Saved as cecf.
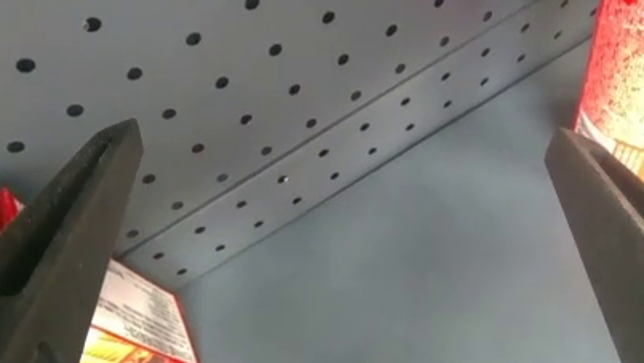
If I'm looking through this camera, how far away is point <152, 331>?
Maybe 24.0 cm.
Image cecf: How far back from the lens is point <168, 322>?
I'd estimate 26.3 cm.
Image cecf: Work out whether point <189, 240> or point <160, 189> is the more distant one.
I'd go with point <189, 240>.
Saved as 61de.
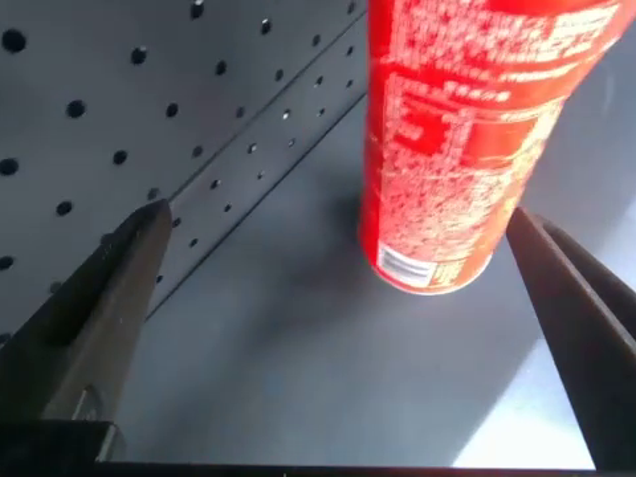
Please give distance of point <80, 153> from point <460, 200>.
Approximately 11.6 cm.
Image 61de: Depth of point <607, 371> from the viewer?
I'd say 8.7 cm.
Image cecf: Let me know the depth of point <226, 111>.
About 21.9 cm from the camera.
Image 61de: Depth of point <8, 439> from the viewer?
That's 5.9 cm.
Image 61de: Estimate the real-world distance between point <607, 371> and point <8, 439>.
10.4 cm
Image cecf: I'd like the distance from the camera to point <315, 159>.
It's roughly 27.1 cm from the lens.
